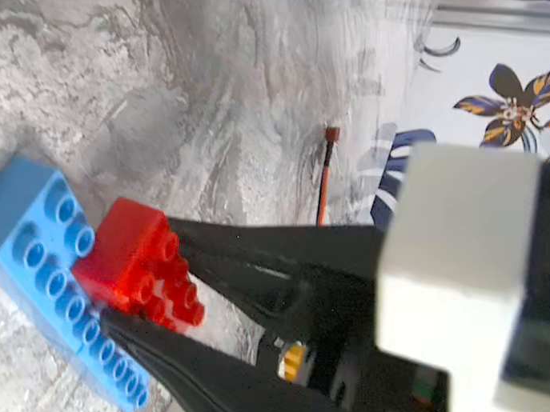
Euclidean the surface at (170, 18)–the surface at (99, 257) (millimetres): 99
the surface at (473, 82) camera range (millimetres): 846
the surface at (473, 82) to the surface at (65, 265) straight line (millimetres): 773
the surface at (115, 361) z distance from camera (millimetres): 200
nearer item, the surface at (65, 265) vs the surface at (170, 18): surface at (65, 265)
